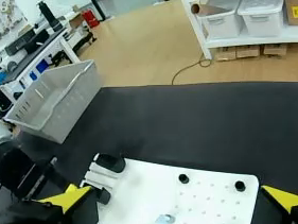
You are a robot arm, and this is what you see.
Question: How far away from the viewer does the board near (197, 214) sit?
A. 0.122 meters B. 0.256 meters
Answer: B. 0.256 meters

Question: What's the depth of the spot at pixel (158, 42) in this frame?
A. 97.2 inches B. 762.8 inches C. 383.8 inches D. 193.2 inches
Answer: A. 97.2 inches

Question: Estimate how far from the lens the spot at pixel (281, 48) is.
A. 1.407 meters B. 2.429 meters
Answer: A. 1.407 meters

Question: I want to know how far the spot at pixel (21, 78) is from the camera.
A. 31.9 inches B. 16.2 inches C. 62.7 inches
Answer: C. 62.7 inches

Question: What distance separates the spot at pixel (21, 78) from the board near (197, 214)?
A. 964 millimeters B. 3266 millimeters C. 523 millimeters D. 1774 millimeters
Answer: D. 1774 millimeters

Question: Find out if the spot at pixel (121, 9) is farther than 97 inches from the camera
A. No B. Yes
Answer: B. Yes

